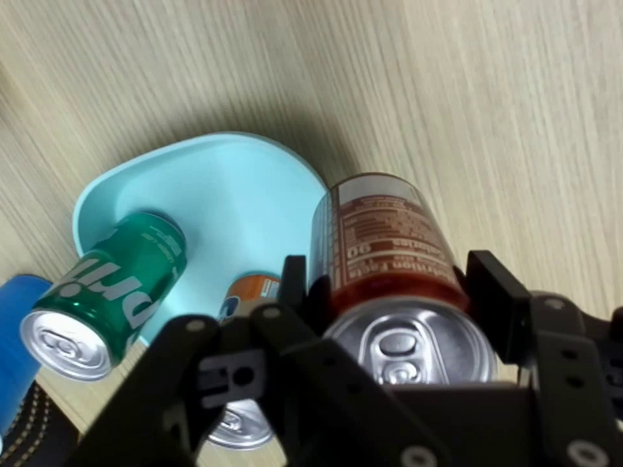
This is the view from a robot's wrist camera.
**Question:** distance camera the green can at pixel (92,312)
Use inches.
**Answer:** 10.1

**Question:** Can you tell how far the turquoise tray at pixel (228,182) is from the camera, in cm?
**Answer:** 31.5

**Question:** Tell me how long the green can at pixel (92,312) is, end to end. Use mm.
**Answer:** 116

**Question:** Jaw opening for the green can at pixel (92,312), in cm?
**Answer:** 5.3

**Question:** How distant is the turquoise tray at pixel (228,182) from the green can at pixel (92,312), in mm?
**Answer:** 116

